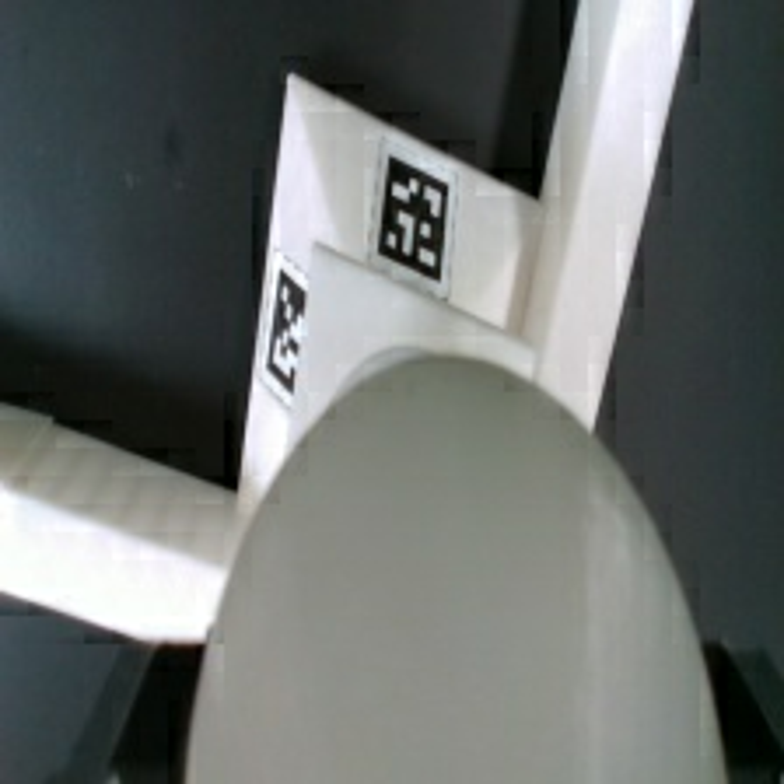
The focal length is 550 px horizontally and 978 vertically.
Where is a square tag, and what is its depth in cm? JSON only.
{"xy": [411, 232], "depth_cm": 16.7}
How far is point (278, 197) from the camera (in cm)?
16.9
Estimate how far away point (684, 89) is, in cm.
18.6
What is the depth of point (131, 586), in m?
0.173
